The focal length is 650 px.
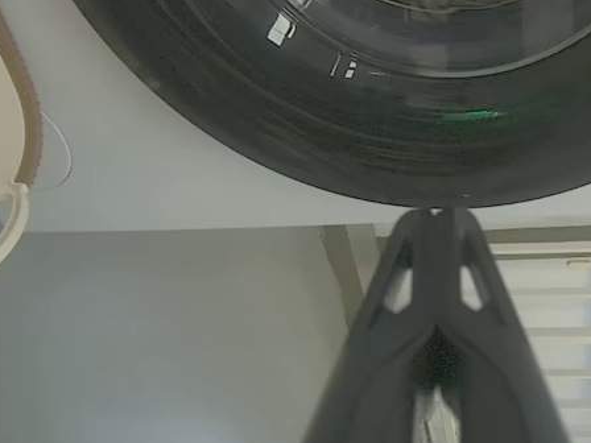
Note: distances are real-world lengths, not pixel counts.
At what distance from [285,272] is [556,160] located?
109.4cm

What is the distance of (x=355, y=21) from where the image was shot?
464 mm

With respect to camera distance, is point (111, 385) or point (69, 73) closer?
point (69, 73)

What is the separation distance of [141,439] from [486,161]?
67.6cm

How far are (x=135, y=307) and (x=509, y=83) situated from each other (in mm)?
656

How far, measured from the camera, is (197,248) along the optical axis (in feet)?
3.628

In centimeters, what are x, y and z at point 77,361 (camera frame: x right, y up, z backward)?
(-24.3, -16.0, -81.8)

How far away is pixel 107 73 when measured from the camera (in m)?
0.523

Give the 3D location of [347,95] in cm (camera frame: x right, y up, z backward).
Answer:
(3.7, 8.8, -45.3)

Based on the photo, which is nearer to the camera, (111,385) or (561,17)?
(561,17)

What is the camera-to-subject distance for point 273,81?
451 millimetres

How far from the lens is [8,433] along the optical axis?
715 millimetres

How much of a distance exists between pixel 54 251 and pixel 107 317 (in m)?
0.130

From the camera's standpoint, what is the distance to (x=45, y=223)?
2.158ft

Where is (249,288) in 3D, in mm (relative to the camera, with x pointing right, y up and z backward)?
(-81, -130, -1307)

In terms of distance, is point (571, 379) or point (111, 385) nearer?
point (111, 385)

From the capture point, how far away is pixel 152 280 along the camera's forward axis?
0.981 metres

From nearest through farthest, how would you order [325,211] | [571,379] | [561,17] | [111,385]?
[561,17], [325,211], [111,385], [571,379]

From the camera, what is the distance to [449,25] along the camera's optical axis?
1.448ft

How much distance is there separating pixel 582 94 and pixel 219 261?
0.860 meters

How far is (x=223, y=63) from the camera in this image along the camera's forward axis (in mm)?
446

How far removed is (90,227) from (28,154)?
5.05 inches

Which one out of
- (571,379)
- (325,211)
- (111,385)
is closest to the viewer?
(325,211)
